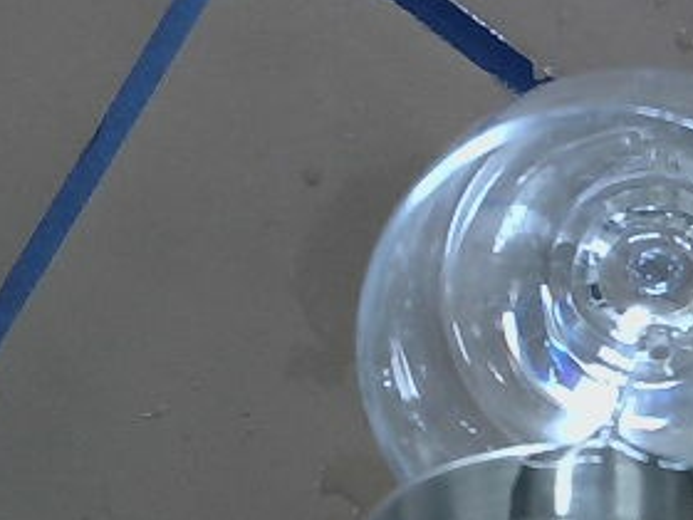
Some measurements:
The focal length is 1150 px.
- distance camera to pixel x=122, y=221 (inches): 15.2
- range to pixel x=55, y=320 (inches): 15.6
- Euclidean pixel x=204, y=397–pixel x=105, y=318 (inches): 1.7
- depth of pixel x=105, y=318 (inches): 15.4
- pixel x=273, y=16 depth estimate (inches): 14.2
